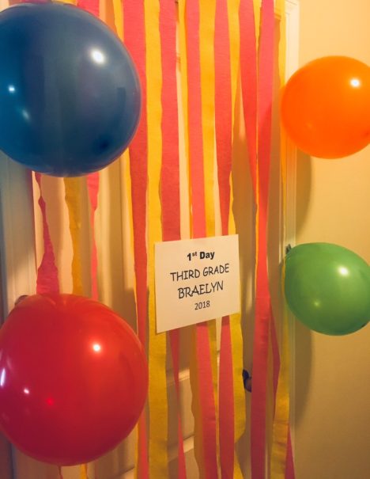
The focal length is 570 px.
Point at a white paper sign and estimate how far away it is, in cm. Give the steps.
Position in the image: (196, 280)
Endpoints: (156, 331), (236, 235)
Apparent size = sqrt((236 - 156)^2 + (331 - 235)^2) = 125 px
True size: about 31.5 cm
Distance = focal length * true size / apparent size = 570 * 31.5 / 125 = 143.6 cm
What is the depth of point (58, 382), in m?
1.000
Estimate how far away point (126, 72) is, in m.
1.033
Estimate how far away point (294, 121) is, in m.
1.489
